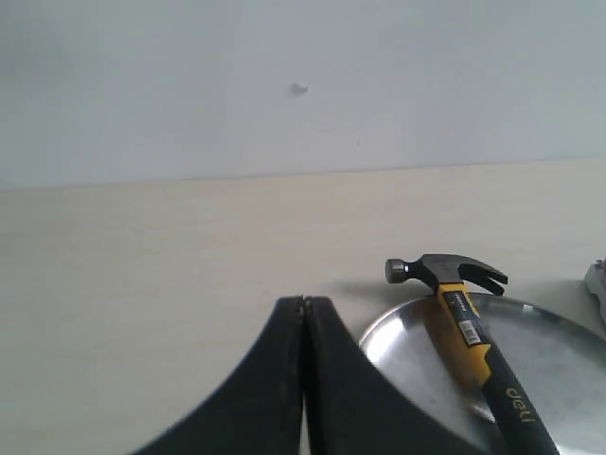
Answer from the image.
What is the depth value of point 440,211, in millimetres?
About 599 mm.
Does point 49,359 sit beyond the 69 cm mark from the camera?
No.
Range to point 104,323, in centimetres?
About 42.3 cm.
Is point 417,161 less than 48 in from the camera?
Yes.
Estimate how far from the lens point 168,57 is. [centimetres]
About 53.4 cm.
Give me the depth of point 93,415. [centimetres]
About 34.9 cm.
